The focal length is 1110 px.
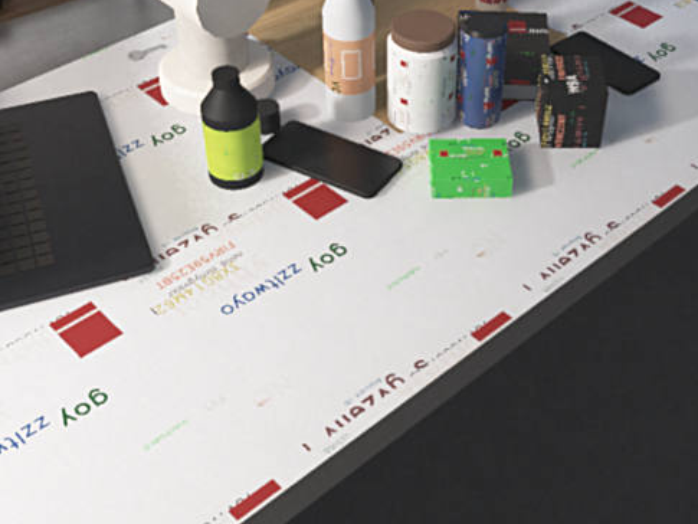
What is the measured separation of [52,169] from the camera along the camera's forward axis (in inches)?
49.99

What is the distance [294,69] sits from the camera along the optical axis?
4.691 feet

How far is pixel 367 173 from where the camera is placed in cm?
125.8

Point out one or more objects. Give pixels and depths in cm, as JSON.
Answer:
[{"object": "cylinder", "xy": [268, 115], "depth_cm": 131.0}]

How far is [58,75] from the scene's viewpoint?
1.430 meters

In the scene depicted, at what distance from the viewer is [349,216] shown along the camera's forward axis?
3.992ft

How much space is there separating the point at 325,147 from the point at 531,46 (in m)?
0.323

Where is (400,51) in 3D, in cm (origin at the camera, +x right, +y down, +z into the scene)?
(5.9, -23.9, 125.1)

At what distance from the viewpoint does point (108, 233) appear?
3.895ft

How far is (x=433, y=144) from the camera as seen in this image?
1262mm

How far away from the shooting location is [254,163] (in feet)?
4.070

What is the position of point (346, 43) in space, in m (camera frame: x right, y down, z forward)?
(-0.003, -0.250, 1.267)

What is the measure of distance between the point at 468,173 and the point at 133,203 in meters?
0.368
